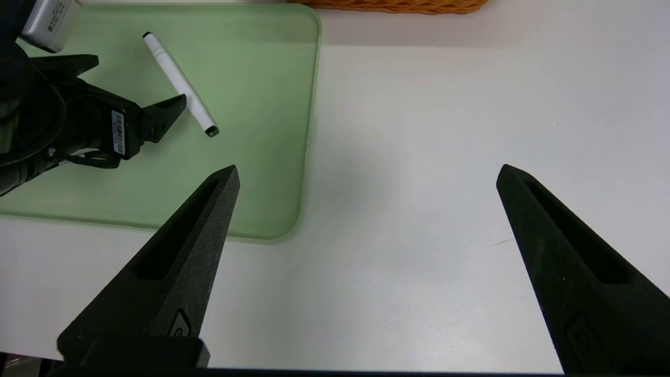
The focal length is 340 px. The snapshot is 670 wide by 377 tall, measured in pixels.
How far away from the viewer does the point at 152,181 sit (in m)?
0.376

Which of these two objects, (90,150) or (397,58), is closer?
(90,150)

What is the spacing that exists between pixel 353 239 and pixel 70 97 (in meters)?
0.263

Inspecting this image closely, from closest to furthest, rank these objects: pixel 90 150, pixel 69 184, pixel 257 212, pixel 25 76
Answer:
pixel 25 76
pixel 90 150
pixel 257 212
pixel 69 184

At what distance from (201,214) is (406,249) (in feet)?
0.887

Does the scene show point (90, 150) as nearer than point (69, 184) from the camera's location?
Yes

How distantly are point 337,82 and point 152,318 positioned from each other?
34.5 cm

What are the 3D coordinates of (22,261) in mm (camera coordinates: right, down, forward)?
(-352, 79, 376)

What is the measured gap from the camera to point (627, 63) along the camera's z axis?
0.348 metres

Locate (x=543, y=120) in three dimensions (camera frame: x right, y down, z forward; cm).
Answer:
(21.1, -7.2, 34.5)

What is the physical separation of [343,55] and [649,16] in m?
0.323

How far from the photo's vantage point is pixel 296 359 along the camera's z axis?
0.328 meters

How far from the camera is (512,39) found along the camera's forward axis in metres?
0.365

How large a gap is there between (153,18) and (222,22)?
8.9cm

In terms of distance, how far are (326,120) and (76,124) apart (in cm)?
22.0

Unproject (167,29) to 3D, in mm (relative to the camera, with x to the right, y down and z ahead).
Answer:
(-207, -196, 408)

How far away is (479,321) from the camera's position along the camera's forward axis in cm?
31.7

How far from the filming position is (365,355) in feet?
1.055

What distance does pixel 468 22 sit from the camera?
1.226ft

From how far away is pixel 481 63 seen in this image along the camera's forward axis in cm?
36.3

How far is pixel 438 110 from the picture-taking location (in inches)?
14.11

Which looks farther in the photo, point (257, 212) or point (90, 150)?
point (257, 212)

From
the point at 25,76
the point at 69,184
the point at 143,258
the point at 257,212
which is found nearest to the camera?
the point at 143,258
